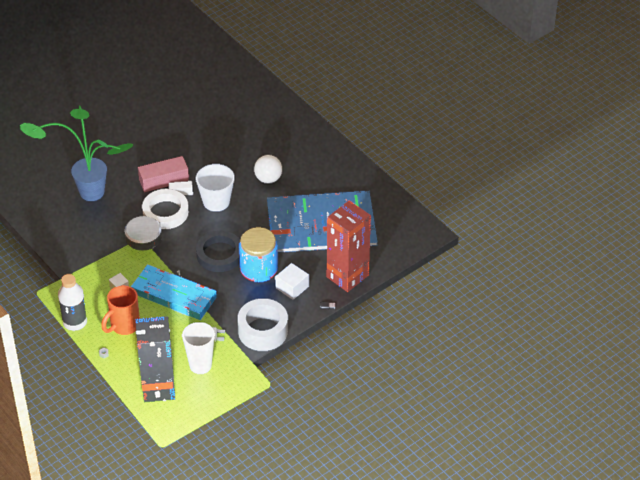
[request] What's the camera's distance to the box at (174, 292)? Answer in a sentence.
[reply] It's 13.3 feet away.
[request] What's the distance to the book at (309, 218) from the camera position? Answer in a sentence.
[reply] The depth is 13.9 feet.
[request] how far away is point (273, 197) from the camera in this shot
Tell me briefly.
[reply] Somewhere near 14.0 feet.
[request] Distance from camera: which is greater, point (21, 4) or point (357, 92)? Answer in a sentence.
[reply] That's point (357, 92).
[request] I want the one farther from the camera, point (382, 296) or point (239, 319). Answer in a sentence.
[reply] Point (382, 296) is further.
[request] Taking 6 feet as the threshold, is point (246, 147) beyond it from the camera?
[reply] Yep
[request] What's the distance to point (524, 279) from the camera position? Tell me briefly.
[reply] Close to 16.6 feet.
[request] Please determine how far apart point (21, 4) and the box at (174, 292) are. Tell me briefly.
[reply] roughly 3.7 feet
